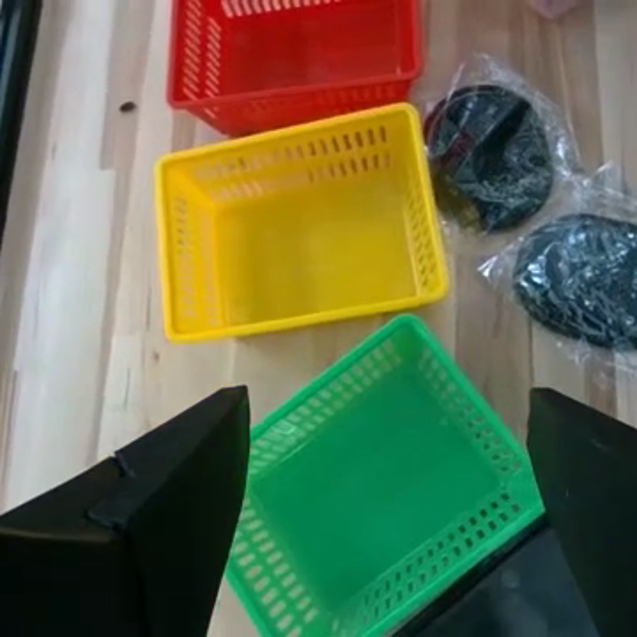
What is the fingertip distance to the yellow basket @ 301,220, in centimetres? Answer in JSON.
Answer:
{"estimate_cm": 27.3}
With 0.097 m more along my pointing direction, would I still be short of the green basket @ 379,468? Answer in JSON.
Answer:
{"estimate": true}
